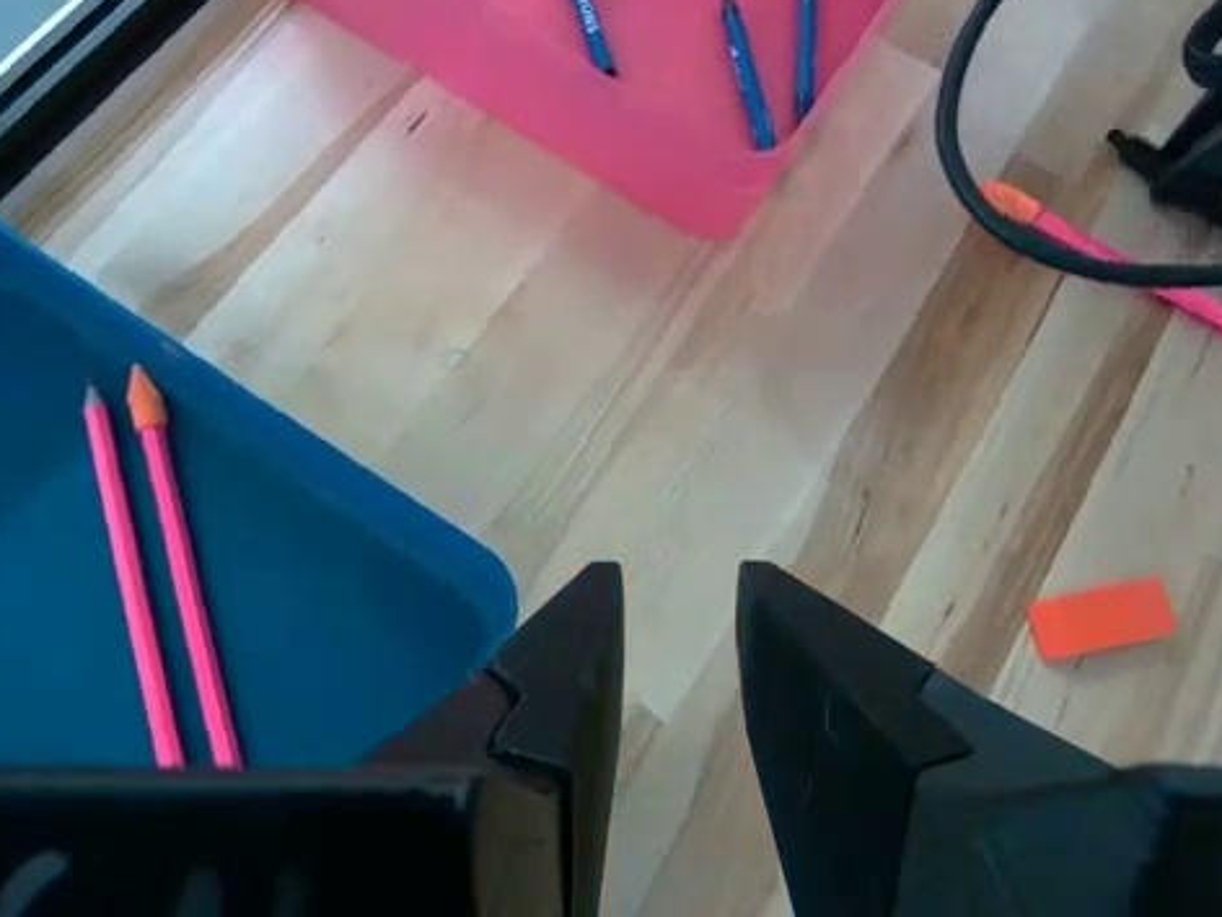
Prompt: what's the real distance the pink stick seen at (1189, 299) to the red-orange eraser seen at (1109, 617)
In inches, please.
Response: Approximately 5.4 inches.

